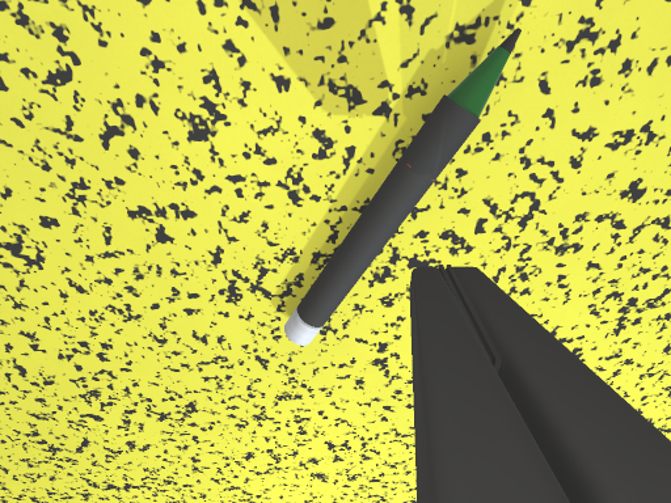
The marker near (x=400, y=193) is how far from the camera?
10.6 cm
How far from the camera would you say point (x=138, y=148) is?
11.0 cm
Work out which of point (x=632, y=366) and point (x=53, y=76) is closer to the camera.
point (x=53, y=76)
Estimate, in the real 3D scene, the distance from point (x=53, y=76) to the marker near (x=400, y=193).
9.8 cm
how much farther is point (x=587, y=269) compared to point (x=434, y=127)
3.8 cm
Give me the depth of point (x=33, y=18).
9.2 cm
